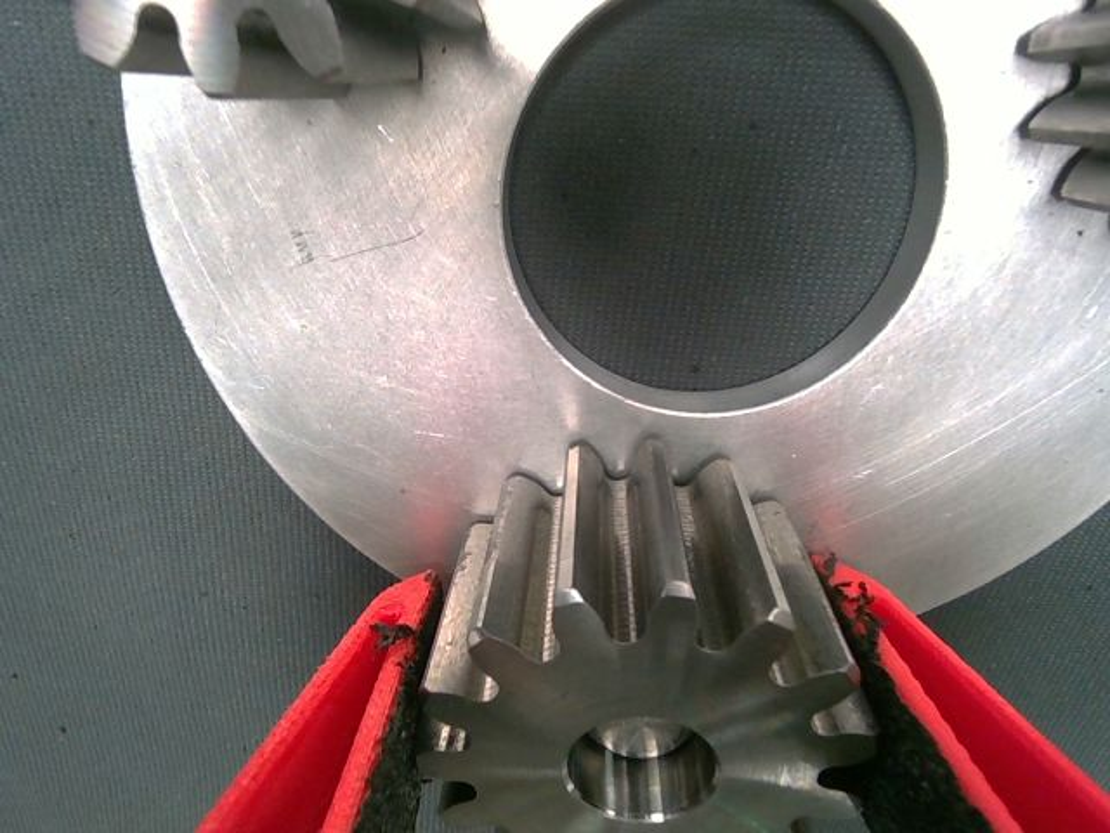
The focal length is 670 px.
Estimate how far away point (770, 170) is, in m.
0.08
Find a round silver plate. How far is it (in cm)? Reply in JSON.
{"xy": [330, 238], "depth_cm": 8.0}
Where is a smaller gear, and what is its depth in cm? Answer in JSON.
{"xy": [245, 47], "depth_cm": 5.0}
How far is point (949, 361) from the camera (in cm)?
8.4
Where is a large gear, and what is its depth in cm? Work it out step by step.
Pixel: (642, 660)
Endpoints: (436, 639), (842, 635)
Size in the image = √((842 − 436)² + (639 − 635)²) = 406 px
Physical size ≈ 4.5 cm
Distance from the camera = focal length × physical size ÷ size in the image = 670 × 4.5 ÷ 406 = 7.4 cm
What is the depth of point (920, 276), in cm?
8.1
